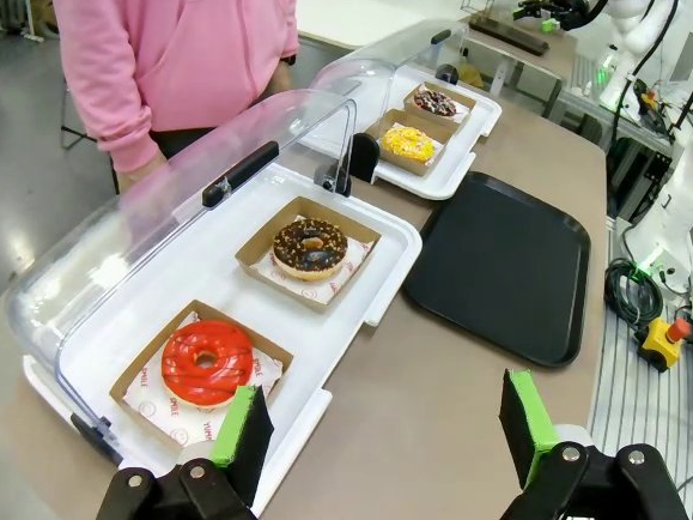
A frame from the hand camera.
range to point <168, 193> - 32.3 centimetres
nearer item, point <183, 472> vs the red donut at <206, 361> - point <183, 472>
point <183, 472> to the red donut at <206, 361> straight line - 34.4 centimetres
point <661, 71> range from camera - 200.2 centimetres
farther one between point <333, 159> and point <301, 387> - point <333, 159>
